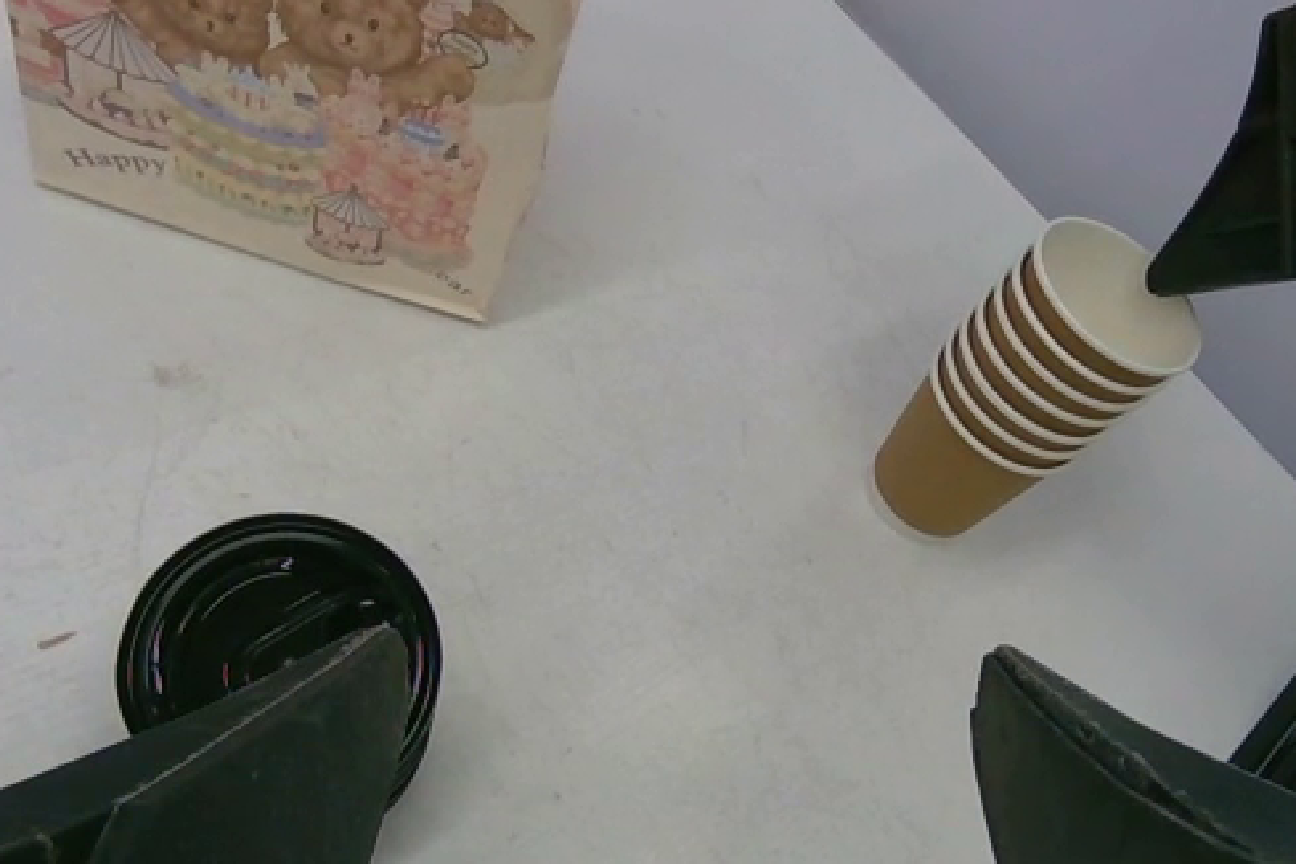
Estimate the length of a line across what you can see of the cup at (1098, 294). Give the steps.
Actual size ≈ 8.4 cm
Endpoints: (1041, 237), (1176, 372)
Apparent size = sqrt((1176 - 1041)^2 + (372 - 237)^2) = 191 px
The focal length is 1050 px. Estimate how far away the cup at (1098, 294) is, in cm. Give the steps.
Distance from the camera = focal length * actual size / apparent size = 1050 * 8.4 / 191 = 46.2 cm
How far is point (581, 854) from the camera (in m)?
0.411
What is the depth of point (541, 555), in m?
0.475
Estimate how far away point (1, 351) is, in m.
0.425
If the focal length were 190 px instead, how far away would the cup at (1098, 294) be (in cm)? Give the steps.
Distance from the camera = focal length * actual size / apparent size = 190 * 8.4 / 191 = 8.4 cm
